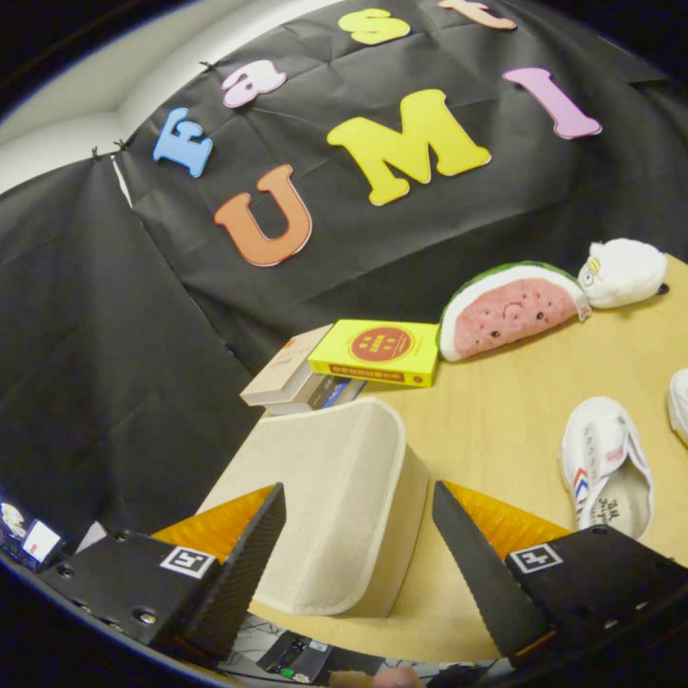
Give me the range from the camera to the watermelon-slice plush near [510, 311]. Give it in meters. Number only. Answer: 0.507
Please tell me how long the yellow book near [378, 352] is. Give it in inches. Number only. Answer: 10.6
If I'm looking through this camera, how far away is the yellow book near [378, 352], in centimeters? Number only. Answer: 63.6
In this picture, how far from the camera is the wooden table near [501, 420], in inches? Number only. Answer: 16.3
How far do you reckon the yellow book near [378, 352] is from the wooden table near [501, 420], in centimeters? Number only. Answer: 30.4
